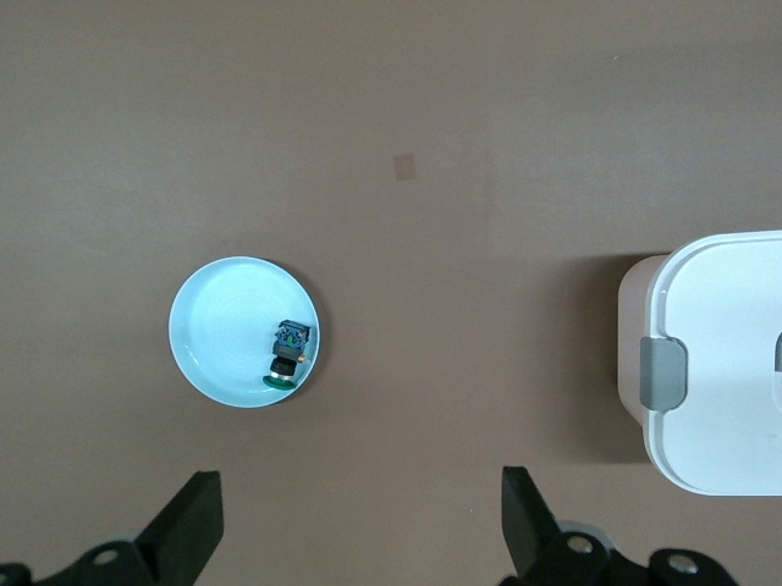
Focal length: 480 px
<question>The blue plate seen at <229, 308> and the grey latch seen at <664, 354>: which one is nearer to the camera? Reply in plain English.</question>
<answer>The grey latch is nearer the lens.</answer>
<question>Is the breadth of the blue plate seen at <229, 308> smaller than 300mm?</question>
<answer>yep</answer>
<question>Please tell me how long the grey latch seen at <664, 354> is. Reply in plain English.</question>
<answer>It measures roughly 63mm.</answer>
